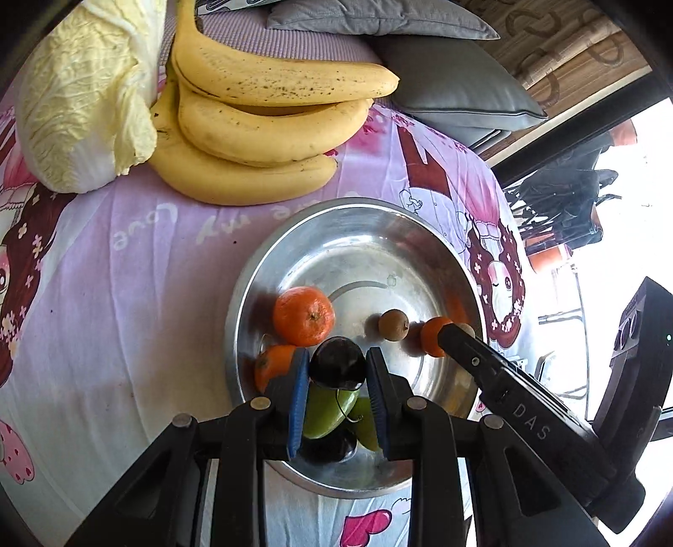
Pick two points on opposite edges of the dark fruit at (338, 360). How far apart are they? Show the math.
Physical size ~ 2.5 cm
Opposite edges: (333, 389), (344, 337)
Apparent size = sqrt((344 - 333)**2 + (389 - 337)**2) = 53 px
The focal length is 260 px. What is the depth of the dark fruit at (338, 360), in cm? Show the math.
Distance = focal length * physical size / apparent size = 260 * 2.5 / 53 = 12.3 cm
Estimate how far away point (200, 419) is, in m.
0.14
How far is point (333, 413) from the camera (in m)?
0.15
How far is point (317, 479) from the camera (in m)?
0.14
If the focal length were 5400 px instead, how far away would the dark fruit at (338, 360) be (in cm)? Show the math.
Distance = focal length * physical size / apparent size = 5400 * 2.5 / 53 = 254.7 cm
